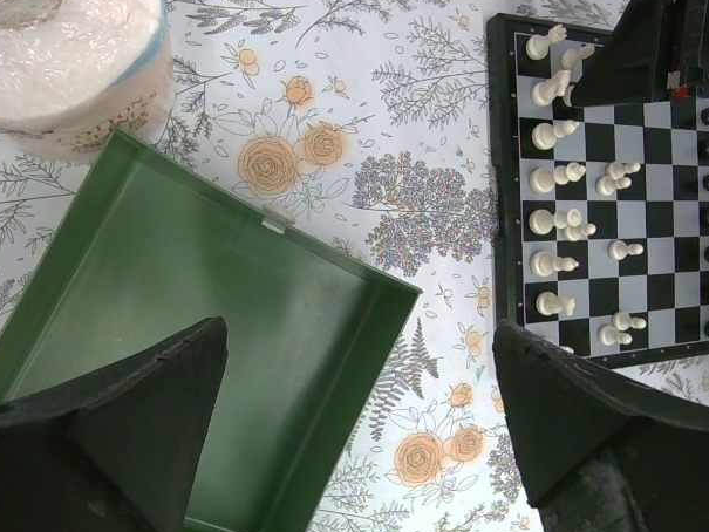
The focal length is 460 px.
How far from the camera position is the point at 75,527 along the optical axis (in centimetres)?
7.4

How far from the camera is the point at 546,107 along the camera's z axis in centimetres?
35.2

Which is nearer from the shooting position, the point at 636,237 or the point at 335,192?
the point at 335,192

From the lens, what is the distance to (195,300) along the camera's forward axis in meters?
0.289

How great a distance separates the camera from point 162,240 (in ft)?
0.927

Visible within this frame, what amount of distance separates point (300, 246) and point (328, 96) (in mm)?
106

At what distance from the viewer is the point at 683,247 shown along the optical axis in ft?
1.301

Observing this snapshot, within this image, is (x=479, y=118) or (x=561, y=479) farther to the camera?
(x=479, y=118)

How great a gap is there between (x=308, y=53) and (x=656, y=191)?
1.024 feet

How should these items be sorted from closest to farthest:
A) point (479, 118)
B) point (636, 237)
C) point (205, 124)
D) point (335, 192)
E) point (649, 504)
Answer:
point (649, 504)
point (205, 124)
point (335, 192)
point (479, 118)
point (636, 237)

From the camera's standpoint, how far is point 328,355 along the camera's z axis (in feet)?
1.039

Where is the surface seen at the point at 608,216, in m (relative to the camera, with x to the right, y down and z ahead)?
(0.210, -0.041, 0.371)

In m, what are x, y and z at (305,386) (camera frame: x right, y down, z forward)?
(-0.034, 0.082, 0.312)

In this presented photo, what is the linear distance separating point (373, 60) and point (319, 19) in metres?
0.046

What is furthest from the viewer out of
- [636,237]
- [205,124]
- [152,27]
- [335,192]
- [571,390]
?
[636,237]

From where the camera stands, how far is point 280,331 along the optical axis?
30.6cm

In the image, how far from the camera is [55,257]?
22.8 centimetres

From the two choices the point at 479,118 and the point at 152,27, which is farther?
the point at 479,118

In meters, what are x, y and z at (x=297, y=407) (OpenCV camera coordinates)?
(-0.039, 0.096, 0.310)

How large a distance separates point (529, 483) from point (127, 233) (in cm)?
25.5

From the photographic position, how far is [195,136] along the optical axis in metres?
0.291

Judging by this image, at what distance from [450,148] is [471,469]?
249mm
